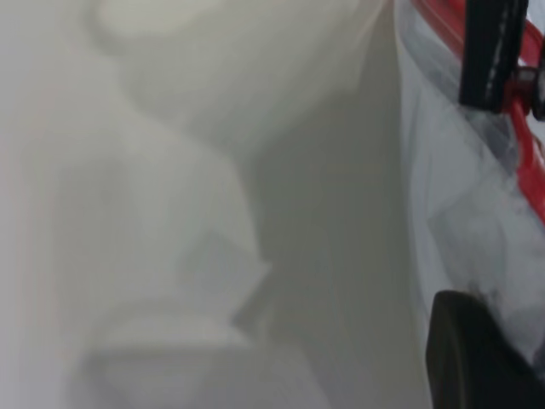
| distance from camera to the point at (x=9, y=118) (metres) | 0.242 |
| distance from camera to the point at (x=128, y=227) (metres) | 0.238 |
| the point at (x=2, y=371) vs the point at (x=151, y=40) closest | point at (x=2, y=371) |
